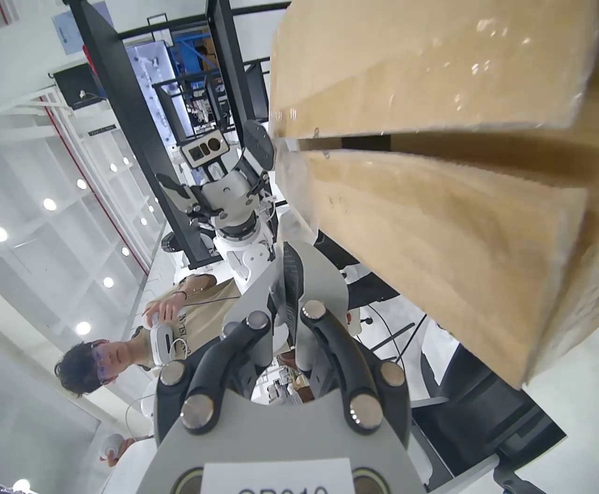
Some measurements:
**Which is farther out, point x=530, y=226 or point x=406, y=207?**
Probably point x=406, y=207.

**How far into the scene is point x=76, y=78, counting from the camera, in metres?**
Its depth is about 2.120 metres.

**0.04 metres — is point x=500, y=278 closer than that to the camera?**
no

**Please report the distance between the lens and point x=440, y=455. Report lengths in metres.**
Approximately 0.629 metres.

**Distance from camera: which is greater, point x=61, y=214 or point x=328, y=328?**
Point x=61, y=214, by depth.

